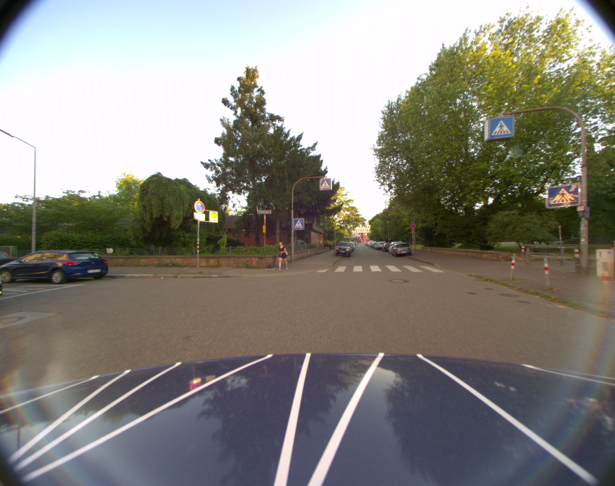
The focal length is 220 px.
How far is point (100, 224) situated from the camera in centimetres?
1841

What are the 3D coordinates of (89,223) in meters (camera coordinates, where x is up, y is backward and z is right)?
(1.81, -18.08, -18.34)

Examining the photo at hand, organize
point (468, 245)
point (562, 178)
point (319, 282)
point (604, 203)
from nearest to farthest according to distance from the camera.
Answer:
point (319, 282) → point (562, 178) → point (604, 203) → point (468, 245)

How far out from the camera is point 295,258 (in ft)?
56.8

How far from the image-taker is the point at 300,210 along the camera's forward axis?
24.2 metres

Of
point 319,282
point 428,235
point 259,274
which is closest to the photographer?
point 319,282

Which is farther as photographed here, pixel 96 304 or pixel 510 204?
pixel 510 204

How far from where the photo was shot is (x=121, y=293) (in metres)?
7.63

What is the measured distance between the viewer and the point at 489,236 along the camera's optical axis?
17.0 m

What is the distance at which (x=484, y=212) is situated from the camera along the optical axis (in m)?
18.4

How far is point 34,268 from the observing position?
9.08m

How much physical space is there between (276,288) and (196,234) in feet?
33.6

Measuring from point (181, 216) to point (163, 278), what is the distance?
4.16 meters

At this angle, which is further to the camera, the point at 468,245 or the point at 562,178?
the point at 468,245

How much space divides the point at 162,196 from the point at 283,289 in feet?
31.7

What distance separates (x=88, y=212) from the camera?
17.5 metres

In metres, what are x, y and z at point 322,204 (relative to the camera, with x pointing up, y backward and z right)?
(4.69, -24.98, 1.64)

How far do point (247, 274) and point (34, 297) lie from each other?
7.22 m

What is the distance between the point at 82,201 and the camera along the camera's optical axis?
16.7 metres

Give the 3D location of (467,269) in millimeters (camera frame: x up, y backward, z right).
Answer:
(-1329, -11754, 8654)

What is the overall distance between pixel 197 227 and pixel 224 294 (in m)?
10.2

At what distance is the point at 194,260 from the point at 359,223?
39876 millimetres

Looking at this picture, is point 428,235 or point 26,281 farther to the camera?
point 428,235
